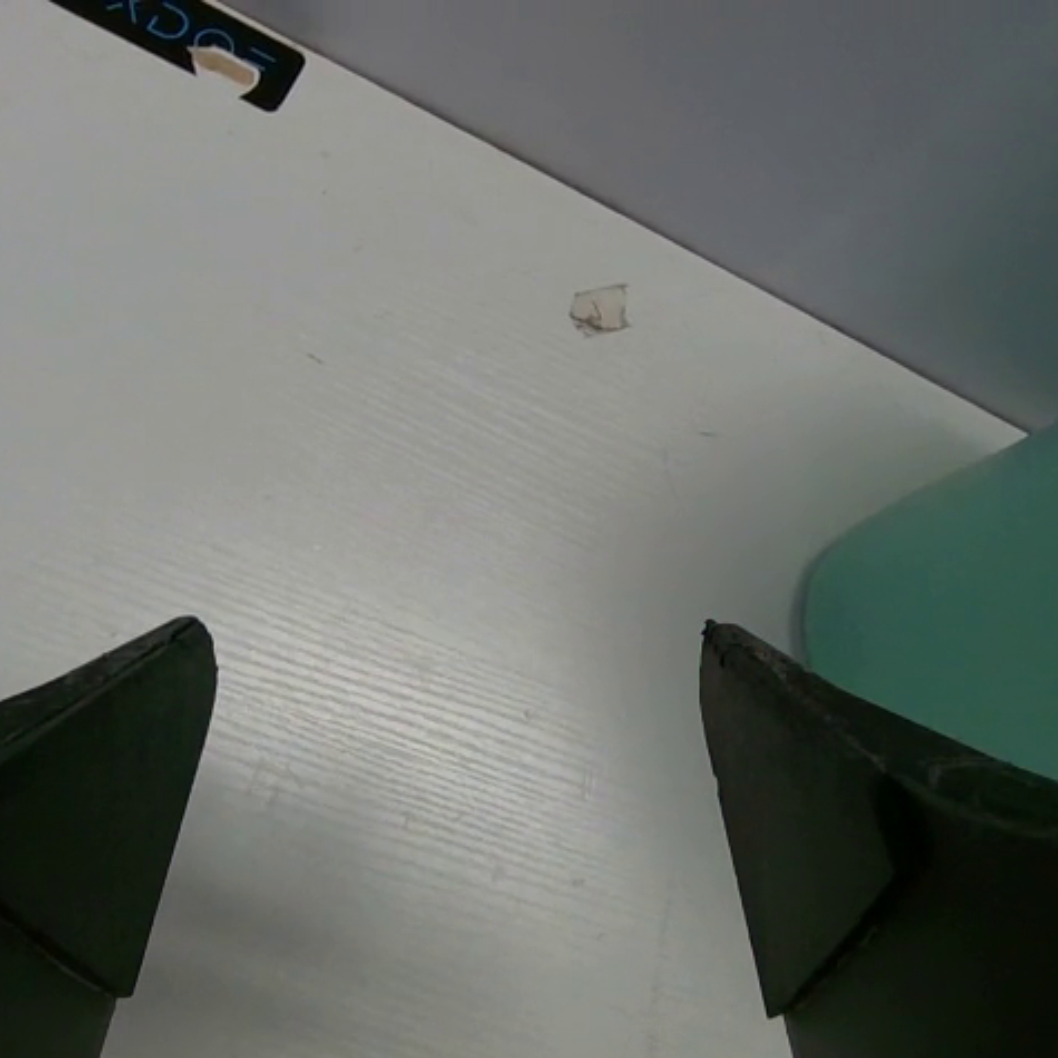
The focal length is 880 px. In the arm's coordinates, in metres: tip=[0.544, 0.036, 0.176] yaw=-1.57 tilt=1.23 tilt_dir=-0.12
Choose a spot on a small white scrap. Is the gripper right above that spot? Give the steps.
Small white scrap: at (598, 310)
Spot straight below the gripper: (321, 737)
Gap right in the image ≈ 0.102 m
Gap up in the image ≈ 0.178 m
Image right, in the arm's axes = (cos(yaw), sin(yaw)) = (cos(-1.57), sin(-1.57)) = (0.001, -1.000)
Image up, in the arm's axes = (-sin(yaw), cos(yaw)) = (1.000, 0.001)
Move = gap right · image right + gap up · image up = 0.102 · (0.001, -1.000) + 0.178 · (1.000, 0.001) = (0.178, -0.102) m
Goal = tip + move = (0.544, 0.036) + (0.178, -0.102) = (0.722, -0.066) m
Distance to move = √(0.178² + (-0.102)²) = 0.205 m
Lined up (within 0.02 m)? 0.205 ≥ 0.02, so no
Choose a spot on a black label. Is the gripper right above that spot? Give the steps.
Black label: at (168, 38)
Spot straight below the gripper: (321, 737)
Gap right in the image ≈ -0.080 m
Gap up in the image ≈ 0.264 m
Image right, in the arm's axes = (cos(yaw), sin(yaw)) = (cos(-1.57), sin(-1.57)) = (0.001, -1.000)
Image up, in the arm's axes = (-sin(yaw), cos(yaw)) = (1.000, 0.001)
Move = gap right · image right + gap up · image up = -0.080 · (0.001, -1.000) + 0.264 · (1.000, 0.001) = (0.264, 0.080) m
Goal = tip + move = (0.544, 0.036) + (0.264, 0.080) = (0.808, 0.116) m
Distance to move = √(0.264² + 0.080²) = 0.276 m
Lined up (within 0.02 m)? 0.276 ≥ 0.02, so no
